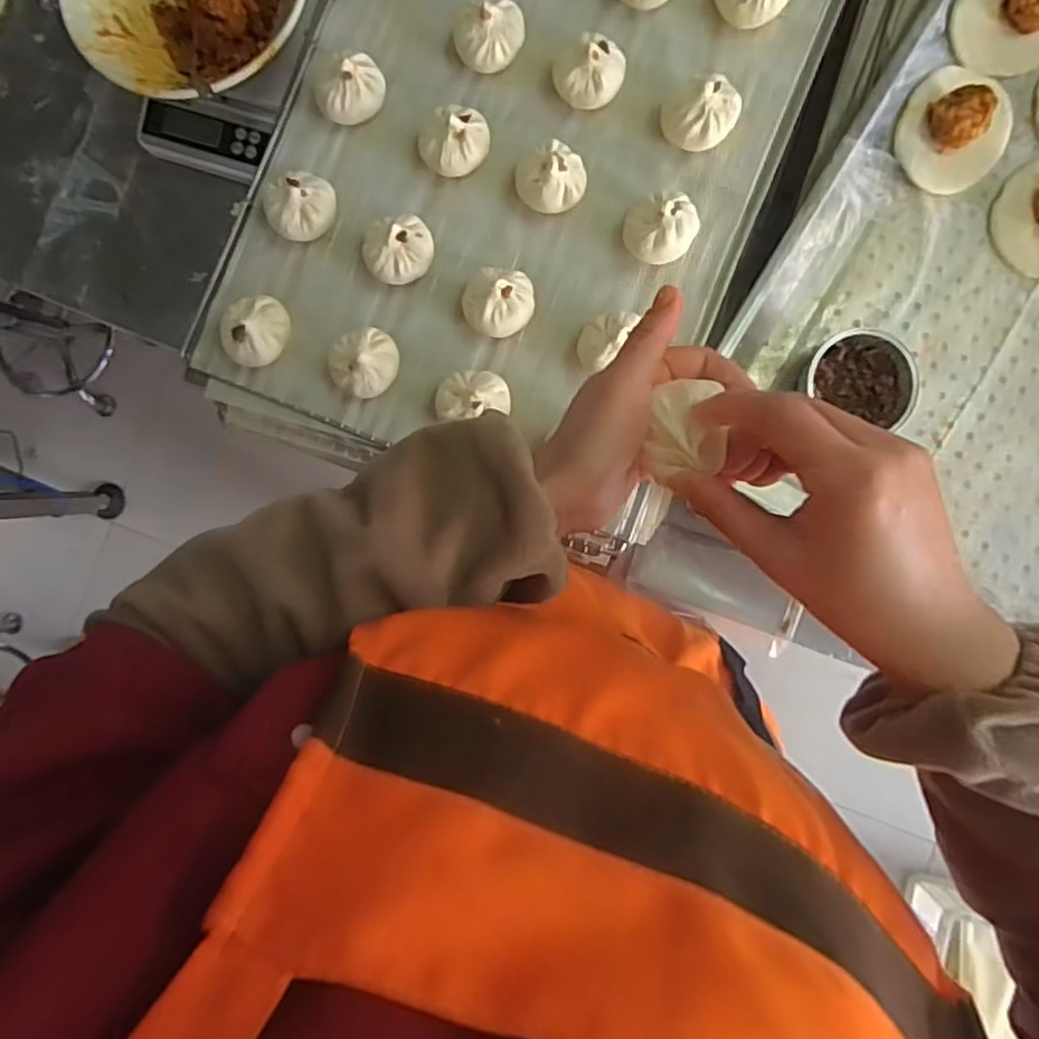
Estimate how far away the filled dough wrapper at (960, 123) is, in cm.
52.2
